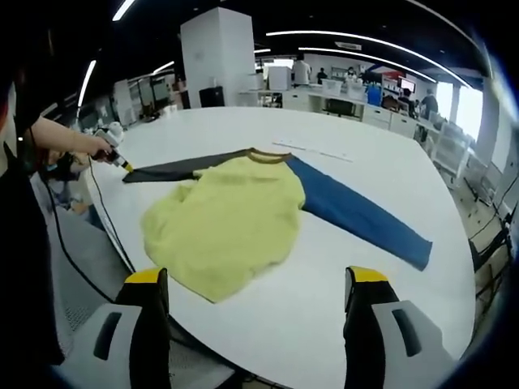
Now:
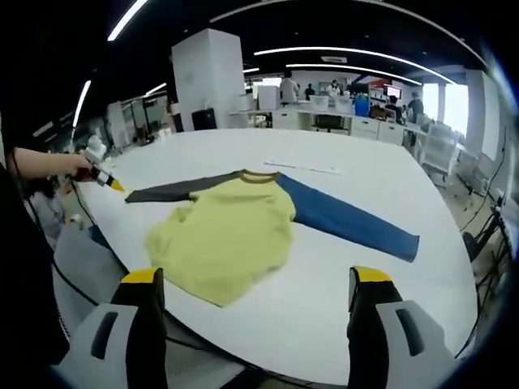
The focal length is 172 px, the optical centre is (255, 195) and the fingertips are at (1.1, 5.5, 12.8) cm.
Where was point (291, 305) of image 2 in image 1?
[291, 306]
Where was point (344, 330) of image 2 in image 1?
[340, 330]
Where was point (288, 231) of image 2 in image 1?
[294, 219]
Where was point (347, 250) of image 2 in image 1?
[356, 247]
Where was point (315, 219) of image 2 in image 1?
[324, 208]
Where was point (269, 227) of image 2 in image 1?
[275, 213]
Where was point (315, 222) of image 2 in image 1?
[325, 212]
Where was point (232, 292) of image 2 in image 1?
[227, 287]
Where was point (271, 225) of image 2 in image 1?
[277, 212]
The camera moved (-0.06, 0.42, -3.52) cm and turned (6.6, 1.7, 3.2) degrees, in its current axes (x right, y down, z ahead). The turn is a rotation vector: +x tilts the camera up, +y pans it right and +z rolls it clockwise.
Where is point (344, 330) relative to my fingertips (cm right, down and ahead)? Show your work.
Same point in image 1: (340, 330)
Lens distortion: too large to triangulate
Depth ≈ 16.3 cm
Right of the camera ≈ 12.6 cm
Down from the camera ≈ 19.2 cm
From the fingertips = (right, down, depth) − fingertips = (12.6, 19.2, 16.3) − (1.1, 5.5, 12.8) = (11.5, 13.7, 3.5) cm
Between the fingers? no
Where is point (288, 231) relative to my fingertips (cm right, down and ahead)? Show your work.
Same point in image 1: (294, 219)
Lens distortion: small
Corrected for the turn = (294, 219) rotated by (-6.6, -1.7, -3.2) degrees = (291, 237)
Shift in y = 237 − 231 = 6 px, too small to triangulate
Depth ≈ 34.2 cm
Right of the camera ≈ 6.6 cm
Down from the camera ≈ 7.4 cm
From the fingertips = (right, down, depth) − fingertips = (6.6, 7.4, 34.2) − (1.1, 5.5, 12.8) = (5.5, 1.9, 21.4) cm
Between the fingers? no
